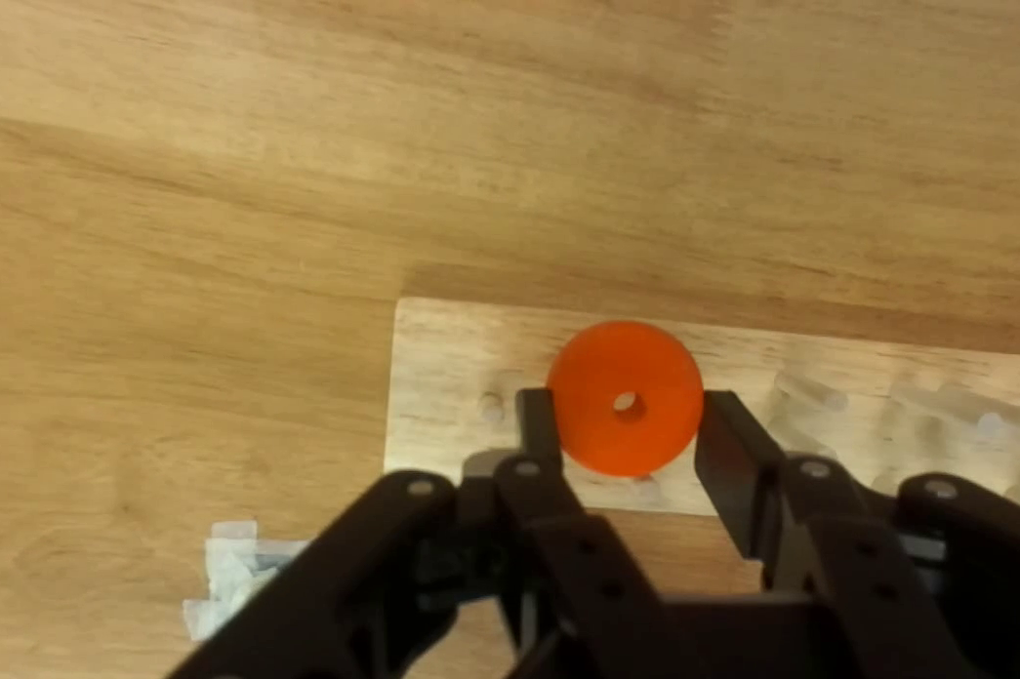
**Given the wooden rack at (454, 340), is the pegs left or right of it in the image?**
right

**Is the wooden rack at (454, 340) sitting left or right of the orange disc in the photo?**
left

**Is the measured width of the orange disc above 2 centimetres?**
yep

